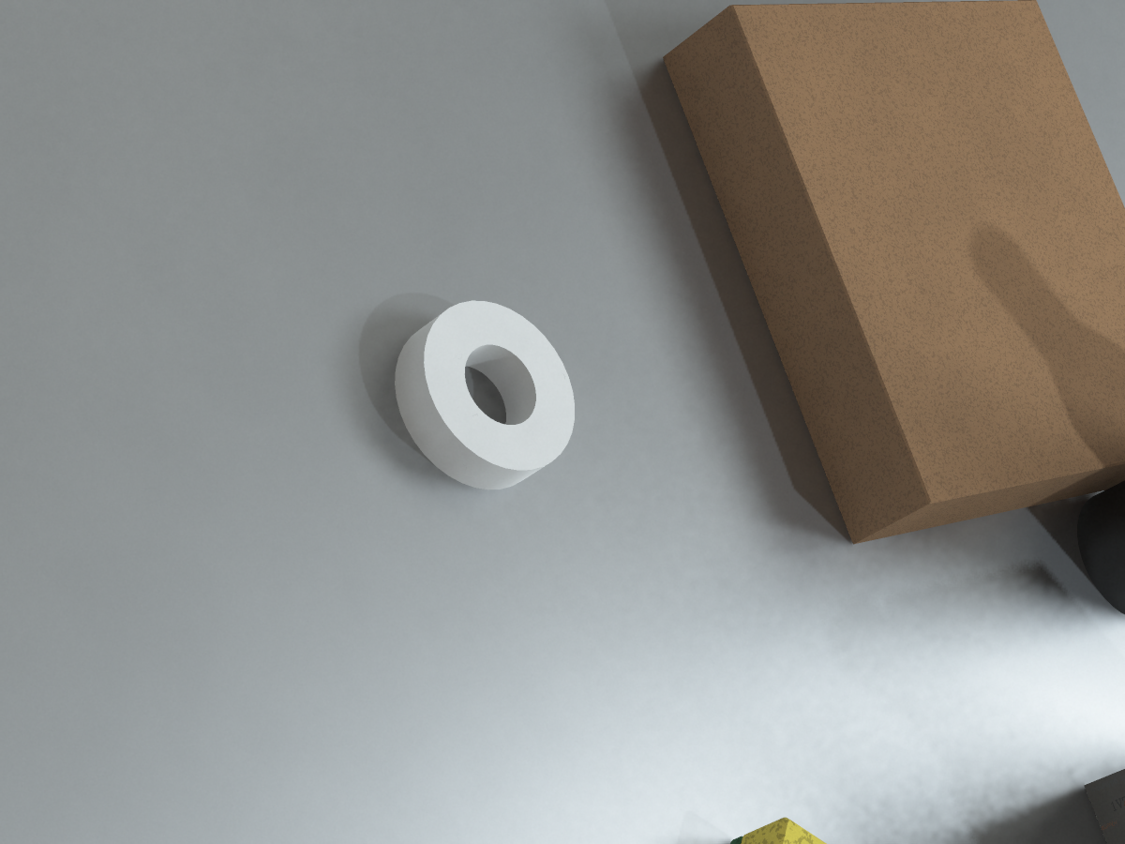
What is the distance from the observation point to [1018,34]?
1.261m

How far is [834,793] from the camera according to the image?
1.067 m

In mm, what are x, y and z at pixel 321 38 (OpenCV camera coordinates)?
(-92, -146, 1060)

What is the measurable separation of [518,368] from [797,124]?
0.185 m

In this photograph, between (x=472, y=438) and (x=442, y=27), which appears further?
(x=442, y=27)

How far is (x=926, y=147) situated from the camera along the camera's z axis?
118.6 cm

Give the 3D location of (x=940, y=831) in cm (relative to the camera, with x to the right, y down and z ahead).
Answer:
(14.8, 16.0, 109.5)

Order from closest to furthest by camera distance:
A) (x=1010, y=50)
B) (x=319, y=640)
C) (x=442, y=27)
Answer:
(x=319, y=640) < (x=442, y=27) < (x=1010, y=50)

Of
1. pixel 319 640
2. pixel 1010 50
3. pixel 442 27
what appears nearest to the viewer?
pixel 319 640

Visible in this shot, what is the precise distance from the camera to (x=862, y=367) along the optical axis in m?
1.114

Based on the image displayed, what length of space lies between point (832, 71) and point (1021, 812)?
315mm

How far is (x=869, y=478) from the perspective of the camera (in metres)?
1.118

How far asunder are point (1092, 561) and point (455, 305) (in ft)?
1.131

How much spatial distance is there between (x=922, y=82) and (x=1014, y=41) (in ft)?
0.251

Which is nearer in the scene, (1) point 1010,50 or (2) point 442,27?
(2) point 442,27

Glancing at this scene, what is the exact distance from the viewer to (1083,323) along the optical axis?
1204 millimetres

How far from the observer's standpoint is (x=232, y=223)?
0.998 m

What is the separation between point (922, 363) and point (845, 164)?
0.090 m

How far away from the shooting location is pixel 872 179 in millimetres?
1155

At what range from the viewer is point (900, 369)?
1.117 metres

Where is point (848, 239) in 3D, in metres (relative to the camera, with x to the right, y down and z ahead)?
(0.116, -0.074, 1.130)

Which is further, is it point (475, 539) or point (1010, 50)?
point (1010, 50)

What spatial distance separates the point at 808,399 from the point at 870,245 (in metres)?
0.068
